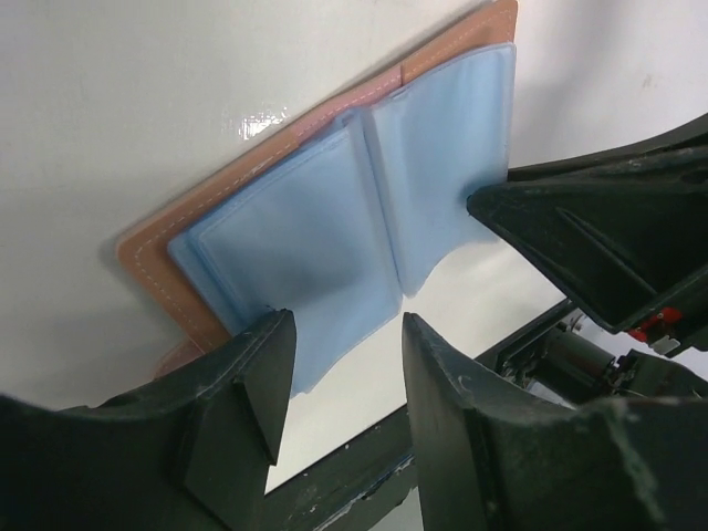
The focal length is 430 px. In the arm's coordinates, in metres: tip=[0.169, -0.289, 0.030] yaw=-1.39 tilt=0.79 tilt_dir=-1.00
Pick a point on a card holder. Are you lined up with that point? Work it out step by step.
Card holder: pixel (343, 229)
Where the gripper would land if it went straight down: (317, 295)
Gap right in the image ≈ 0.012 m
Gap up in the image ≈ 0.023 m
Image right, in the arm's axes = (cos(yaw), sin(yaw)) = (cos(-1.39), sin(-1.39)) = (0.180, -0.984)
Image up, in the arm's axes = (-sin(yaw), cos(yaw)) = (0.984, 0.180)
Move = gap right * image right + gap up * image up = 0.012 * (0.180, -0.984) + 0.023 * (0.984, 0.180) = (0.025, -0.008) m
Target = tip + move = (0.169, -0.289) + (0.025, -0.008) = (0.194, -0.297) m
Distance to move = sqrt(0.025^2 + (-0.008)^2) = 0.026 m
Lined up (within 0.02 m)? 0.026 >= 0.02, so no
